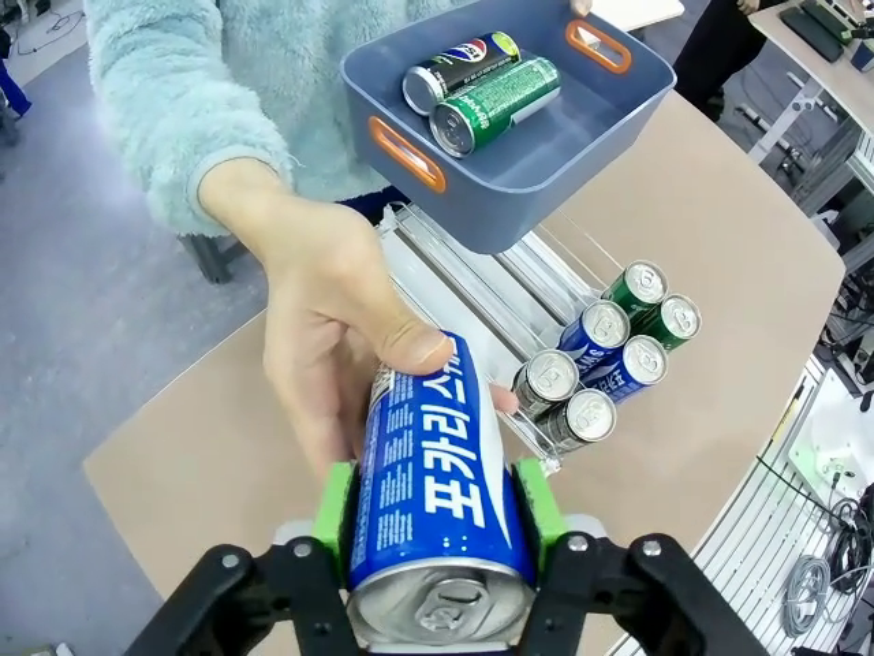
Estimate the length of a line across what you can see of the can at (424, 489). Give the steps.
True size ≈ 4.0 cm
Opposite edges: (360, 487), (513, 492)
Apparent size = sqrt((513 - 360)^2 + (492 - 487)^2) = 153 px
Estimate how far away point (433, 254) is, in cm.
63.2
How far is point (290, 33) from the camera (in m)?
0.394
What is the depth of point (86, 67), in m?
1.893
